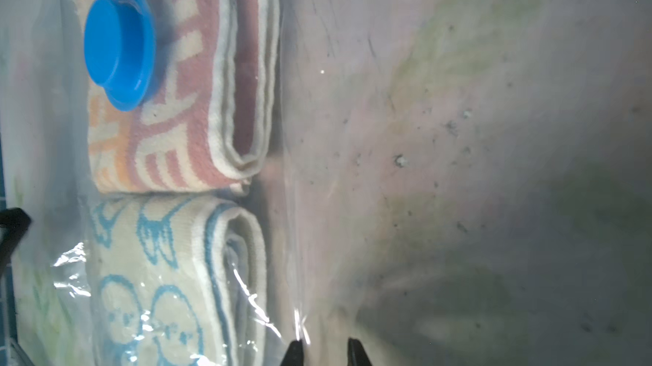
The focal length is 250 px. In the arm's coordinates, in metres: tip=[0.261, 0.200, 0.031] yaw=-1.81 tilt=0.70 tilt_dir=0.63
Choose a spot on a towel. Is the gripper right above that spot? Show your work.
Towel: at (177, 261)
Spot straight below the gripper: (344, 328)
Offset right in the image ≈ -0.068 m
Offset up in the image ≈ 0.027 m
Image right, in the arm's axes = (cos(yaw), sin(yaw)) = (cos(-1.81), sin(-1.81)) = (-0.237, -0.972)
Image up, in the arm's axes = (-sin(yaw), cos(yaw)) = (0.972, -0.237)
Move = offset right × image right + offset up × image up = -0.068 × (-0.237, -0.972) + 0.027 × (0.972, -0.237) = (0.042, 0.060) m
Target = tip + move = (0.261, 0.200) + (0.042, 0.060) = (0.303, 0.260) m
Length of the move = √(0.042² + 0.060²) = 0.073 m
Lined up (within 0.02 m)? 0.073 ≥ 0.02, so no
